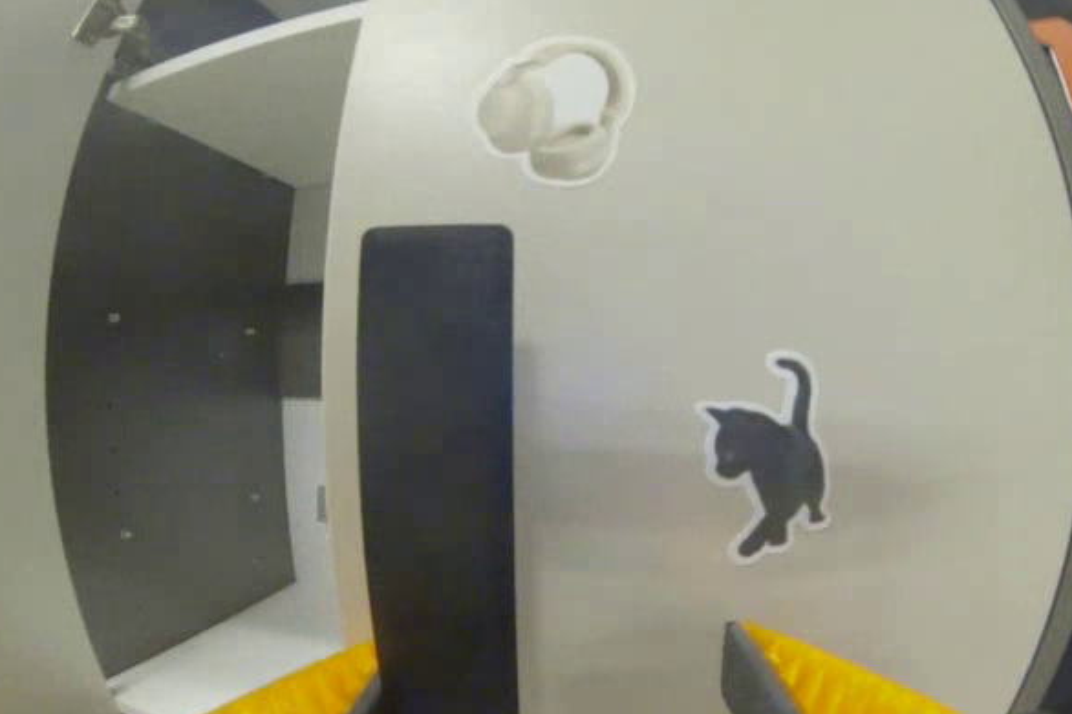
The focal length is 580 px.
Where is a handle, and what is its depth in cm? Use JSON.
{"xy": [436, 509], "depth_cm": 11.6}
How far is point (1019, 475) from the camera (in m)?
0.138
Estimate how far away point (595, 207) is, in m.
0.143
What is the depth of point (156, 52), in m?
0.243
